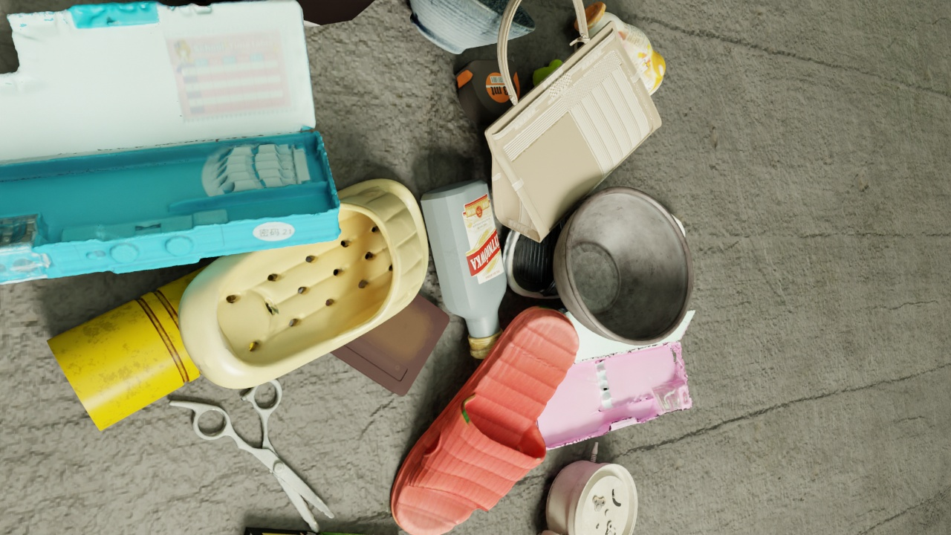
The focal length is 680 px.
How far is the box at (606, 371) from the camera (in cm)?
74.2
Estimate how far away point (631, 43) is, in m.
0.679
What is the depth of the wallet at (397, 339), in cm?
60.1
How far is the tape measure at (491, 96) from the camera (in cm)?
64.0
